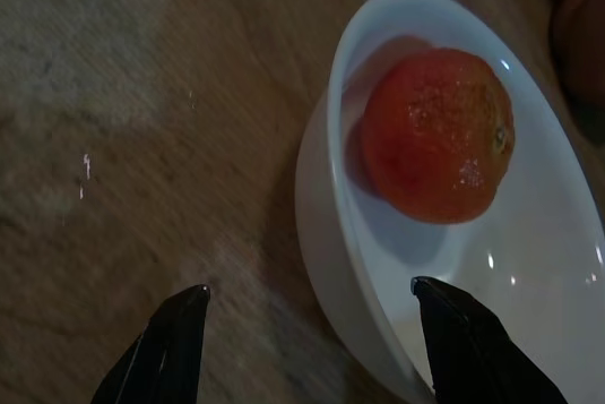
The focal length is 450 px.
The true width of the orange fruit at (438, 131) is 5 centimetres.
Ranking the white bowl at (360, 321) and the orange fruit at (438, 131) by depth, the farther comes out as the orange fruit.
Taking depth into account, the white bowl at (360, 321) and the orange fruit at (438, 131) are 7 centimetres apart.
